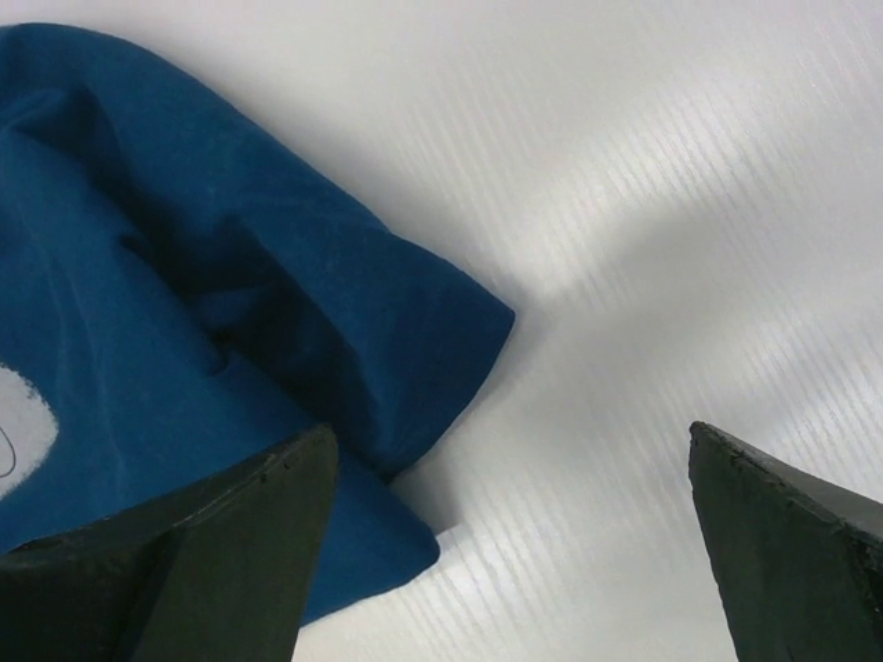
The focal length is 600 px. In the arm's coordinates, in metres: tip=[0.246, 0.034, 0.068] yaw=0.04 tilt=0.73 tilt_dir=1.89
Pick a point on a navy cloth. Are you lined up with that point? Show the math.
Navy cloth: pixel (83, 159)
Going straight down, the gripper lands at: (551, 400)
Error right in the image ≈ -0.144 m
Error up in the image ≈ 0.078 m
Image right, in the arm's axes = (cos(yaw), sin(yaw)) = (cos(0.04), sin(0.04)) = (0.999, 0.040)
Image up, in the arm's axes = (-sin(yaw), cos(yaw)) = (-0.040, 0.999)
Move = error right × image right + error up × image up = -0.144 × (0.999, 0.040) + 0.078 × (-0.040, 0.999) = (-0.147, 0.072) m
New position = tip + move = (0.246, 0.034) + (-0.147, 0.072) = (0.099, 0.106) m
Distance to move = √((-0.147)² + 0.072²) = 0.164 m
Lined up (within 0.02 m)? 0.164 ≥ 0.02, so no
